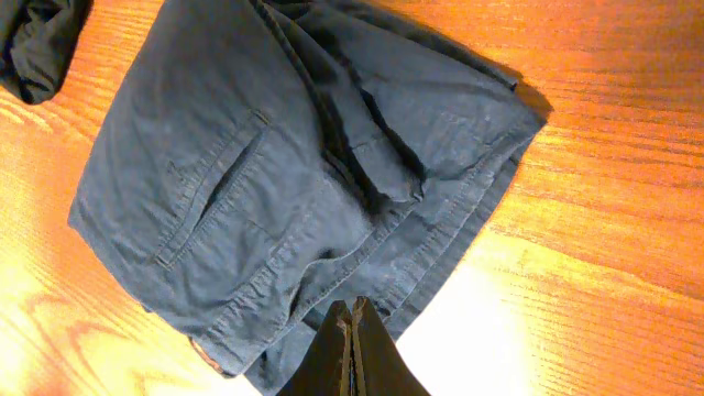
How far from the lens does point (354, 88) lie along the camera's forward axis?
0.747 feet

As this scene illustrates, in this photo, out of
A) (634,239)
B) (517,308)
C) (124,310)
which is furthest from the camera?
(124,310)

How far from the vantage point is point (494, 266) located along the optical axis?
21.7cm

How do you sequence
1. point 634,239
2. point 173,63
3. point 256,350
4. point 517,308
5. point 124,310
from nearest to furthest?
point 634,239
point 517,308
point 173,63
point 256,350
point 124,310

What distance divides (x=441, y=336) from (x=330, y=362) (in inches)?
7.49

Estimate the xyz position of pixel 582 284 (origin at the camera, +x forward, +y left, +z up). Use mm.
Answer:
(199, -131, -49)

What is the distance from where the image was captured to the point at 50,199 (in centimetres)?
40.5

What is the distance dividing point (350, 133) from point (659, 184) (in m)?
0.169

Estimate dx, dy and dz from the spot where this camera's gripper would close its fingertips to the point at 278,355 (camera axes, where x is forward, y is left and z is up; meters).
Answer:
(0.177, 0.053, -0.087)

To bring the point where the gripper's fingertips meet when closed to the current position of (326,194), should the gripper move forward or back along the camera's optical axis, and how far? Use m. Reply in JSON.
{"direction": "forward", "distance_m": 0.127}

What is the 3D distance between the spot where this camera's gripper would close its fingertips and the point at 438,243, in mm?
141

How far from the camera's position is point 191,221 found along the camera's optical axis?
0.251 m

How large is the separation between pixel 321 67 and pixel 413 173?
0.090 m

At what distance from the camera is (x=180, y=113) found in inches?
9.34

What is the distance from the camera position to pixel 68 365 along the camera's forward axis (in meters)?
0.401

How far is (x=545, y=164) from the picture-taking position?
0.204 m

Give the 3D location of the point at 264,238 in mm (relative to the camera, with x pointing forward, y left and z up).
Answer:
(245, 58, -29)

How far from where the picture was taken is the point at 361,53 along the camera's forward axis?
0.231 m

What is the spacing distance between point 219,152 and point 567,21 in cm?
22.2

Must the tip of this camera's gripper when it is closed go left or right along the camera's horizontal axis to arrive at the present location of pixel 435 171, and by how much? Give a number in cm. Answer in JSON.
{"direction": "right", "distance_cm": 5.4}

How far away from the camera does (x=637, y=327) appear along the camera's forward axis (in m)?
0.189

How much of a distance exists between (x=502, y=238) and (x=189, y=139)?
0.211 meters

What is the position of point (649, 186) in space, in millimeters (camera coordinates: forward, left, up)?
(185, -157, 5)

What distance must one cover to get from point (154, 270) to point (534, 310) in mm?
260

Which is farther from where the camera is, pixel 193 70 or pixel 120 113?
pixel 120 113

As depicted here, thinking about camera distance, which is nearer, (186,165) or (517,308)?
(517,308)
